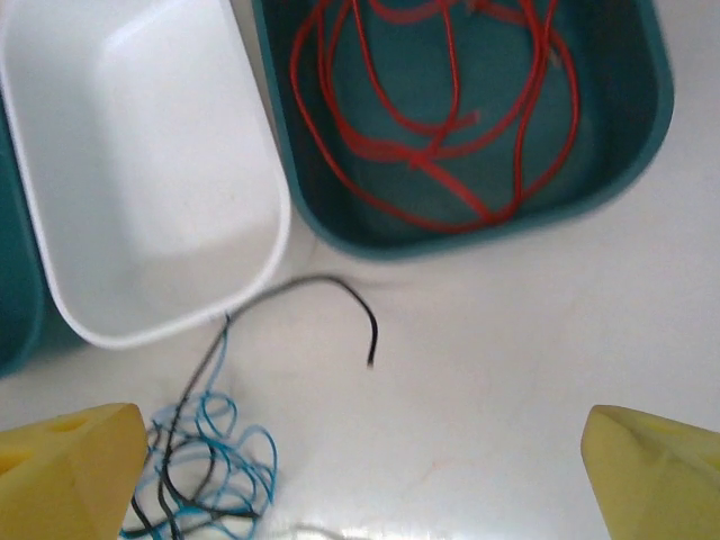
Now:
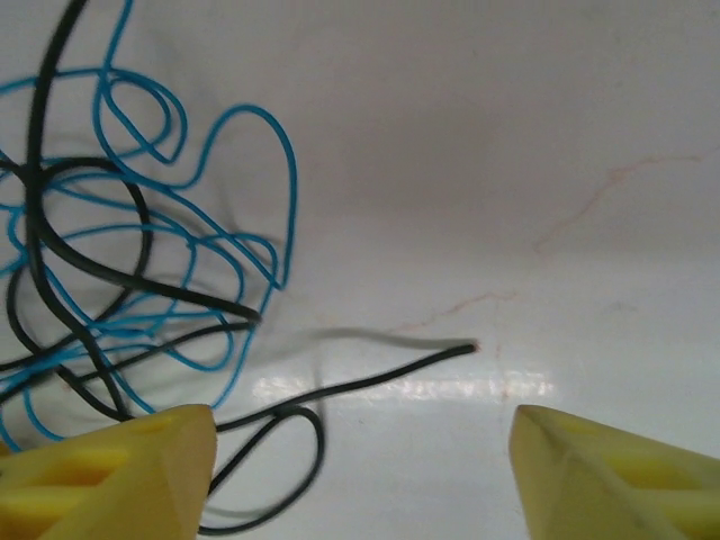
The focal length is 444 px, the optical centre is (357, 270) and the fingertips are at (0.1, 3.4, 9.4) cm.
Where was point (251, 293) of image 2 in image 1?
[259, 495]
